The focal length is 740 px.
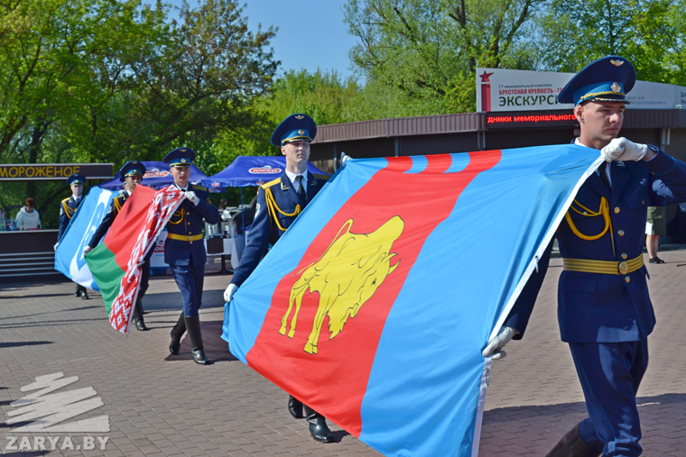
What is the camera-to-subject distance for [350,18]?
41.8 m

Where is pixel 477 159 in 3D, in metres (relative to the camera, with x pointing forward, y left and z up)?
(4.24, -0.77, 0.39)

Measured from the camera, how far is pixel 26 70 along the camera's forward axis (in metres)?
23.6

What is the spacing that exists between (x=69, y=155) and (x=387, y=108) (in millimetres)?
16402

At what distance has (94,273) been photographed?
9.95m

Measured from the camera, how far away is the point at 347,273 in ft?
14.6

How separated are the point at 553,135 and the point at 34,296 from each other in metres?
16.4

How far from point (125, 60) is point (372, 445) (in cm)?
2614

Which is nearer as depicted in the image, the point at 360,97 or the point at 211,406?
the point at 211,406

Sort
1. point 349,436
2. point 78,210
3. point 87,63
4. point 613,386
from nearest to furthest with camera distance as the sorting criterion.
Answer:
point 613,386 → point 349,436 → point 78,210 → point 87,63

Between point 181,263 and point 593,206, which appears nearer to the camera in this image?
point 593,206

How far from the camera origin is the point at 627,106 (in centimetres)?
2381

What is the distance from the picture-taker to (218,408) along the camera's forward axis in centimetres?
605

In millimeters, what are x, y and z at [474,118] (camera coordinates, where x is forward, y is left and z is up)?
(23578, -4166, 3493)

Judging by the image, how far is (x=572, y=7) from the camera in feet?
125

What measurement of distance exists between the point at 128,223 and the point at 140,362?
235 cm

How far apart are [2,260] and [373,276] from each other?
16523 mm

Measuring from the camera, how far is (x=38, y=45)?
75.5 ft

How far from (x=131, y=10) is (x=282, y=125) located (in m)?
22.9

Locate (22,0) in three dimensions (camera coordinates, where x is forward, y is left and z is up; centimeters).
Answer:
(2245, 969, 690)

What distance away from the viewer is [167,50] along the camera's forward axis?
3002cm

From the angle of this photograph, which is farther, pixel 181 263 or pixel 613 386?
pixel 181 263

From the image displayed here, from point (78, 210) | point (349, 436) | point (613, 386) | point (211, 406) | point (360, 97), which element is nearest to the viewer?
point (613, 386)
